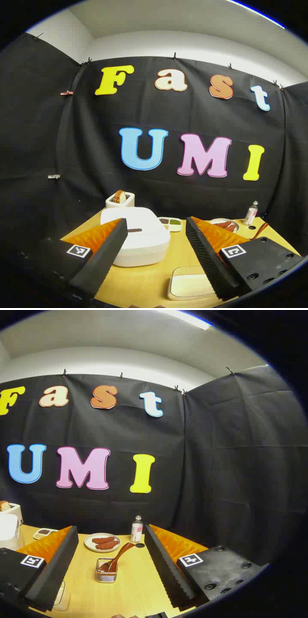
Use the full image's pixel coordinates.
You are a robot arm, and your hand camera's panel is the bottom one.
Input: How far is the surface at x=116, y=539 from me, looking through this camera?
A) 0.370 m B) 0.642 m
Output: B) 0.642 m
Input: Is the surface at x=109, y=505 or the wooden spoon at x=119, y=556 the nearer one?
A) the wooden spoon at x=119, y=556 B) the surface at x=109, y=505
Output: A) the wooden spoon at x=119, y=556
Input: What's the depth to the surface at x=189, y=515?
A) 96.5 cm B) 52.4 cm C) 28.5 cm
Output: A) 96.5 cm
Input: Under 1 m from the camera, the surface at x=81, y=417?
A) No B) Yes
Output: B) Yes
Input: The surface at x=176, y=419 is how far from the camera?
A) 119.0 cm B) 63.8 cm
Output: A) 119.0 cm
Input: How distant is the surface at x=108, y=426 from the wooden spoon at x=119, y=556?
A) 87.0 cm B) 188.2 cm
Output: A) 87.0 cm
